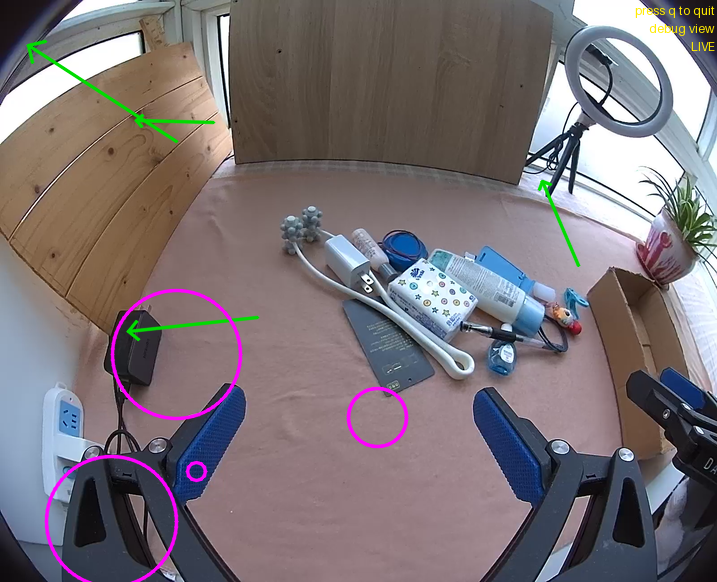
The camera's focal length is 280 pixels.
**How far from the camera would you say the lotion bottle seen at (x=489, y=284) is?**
27.3 cm

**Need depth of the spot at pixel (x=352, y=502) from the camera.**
16.7 cm

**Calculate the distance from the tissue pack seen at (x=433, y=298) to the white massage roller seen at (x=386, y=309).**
4.7 cm

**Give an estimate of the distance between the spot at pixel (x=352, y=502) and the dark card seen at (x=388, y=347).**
14.1 cm

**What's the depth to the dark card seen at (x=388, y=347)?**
25.1 cm

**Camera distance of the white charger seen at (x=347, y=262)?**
26.8 cm

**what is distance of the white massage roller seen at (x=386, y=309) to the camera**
26.2 cm

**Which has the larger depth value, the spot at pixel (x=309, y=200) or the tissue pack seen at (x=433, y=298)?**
the spot at pixel (x=309, y=200)

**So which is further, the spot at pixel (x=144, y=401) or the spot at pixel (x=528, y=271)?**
the spot at pixel (x=528, y=271)

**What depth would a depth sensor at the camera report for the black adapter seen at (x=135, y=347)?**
19.0 cm

